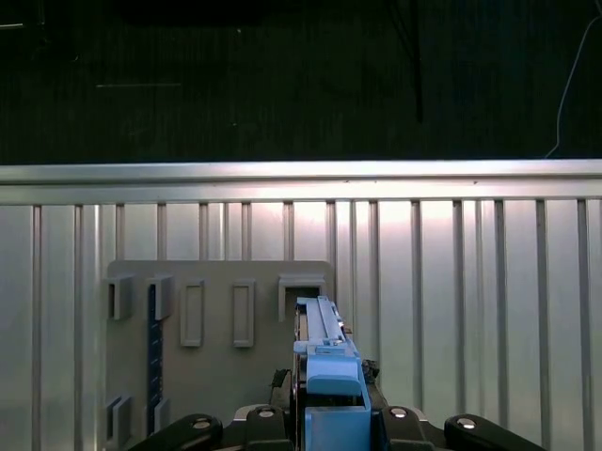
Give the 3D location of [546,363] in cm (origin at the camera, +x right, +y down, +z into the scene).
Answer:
(23.3, 12.5, 34.7)

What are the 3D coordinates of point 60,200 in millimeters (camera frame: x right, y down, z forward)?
(-224, -28, 346)

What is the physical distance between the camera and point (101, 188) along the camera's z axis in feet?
1.138

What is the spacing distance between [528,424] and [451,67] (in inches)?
43.15

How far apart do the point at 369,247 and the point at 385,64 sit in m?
0.985

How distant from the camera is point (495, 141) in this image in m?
1.153

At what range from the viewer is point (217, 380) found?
0.335 metres

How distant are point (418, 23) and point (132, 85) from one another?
3.006 feet

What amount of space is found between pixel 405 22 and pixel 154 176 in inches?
43.78

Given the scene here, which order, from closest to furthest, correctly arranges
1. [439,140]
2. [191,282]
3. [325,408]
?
[325,408]
[191,282]
[439,140]

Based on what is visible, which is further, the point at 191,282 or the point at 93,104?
the point at 93,104

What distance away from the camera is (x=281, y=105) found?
1.154m

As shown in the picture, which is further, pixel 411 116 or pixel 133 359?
pixel 411 116

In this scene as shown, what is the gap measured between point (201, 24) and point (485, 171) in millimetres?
1115

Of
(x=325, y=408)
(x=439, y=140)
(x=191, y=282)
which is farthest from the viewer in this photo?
(x=439, y=140)

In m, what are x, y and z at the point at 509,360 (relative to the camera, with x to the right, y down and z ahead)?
(0.197, 0.122, 0.347)

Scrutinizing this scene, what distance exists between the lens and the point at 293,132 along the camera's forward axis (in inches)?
45.33

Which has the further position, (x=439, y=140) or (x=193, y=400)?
(x=439, y=140)

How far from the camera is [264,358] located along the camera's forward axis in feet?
1.098

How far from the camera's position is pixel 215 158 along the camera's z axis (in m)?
1.153

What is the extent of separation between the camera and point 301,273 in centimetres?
33.5

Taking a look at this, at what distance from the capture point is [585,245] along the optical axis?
0.350m

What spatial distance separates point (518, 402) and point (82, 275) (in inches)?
16.77
